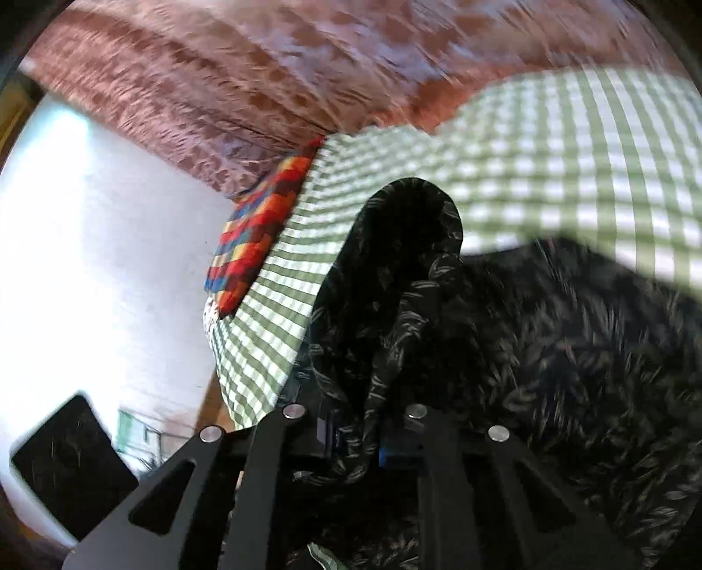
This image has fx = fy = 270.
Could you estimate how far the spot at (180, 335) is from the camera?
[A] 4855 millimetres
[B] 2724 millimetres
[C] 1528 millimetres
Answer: [C]
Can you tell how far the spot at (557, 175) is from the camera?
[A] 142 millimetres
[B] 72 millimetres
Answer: [A]
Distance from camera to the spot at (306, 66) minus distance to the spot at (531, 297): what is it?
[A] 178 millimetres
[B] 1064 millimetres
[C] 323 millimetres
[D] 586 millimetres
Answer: [A]
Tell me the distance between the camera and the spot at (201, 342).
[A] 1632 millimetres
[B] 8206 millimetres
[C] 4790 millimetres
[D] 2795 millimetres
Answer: [A]
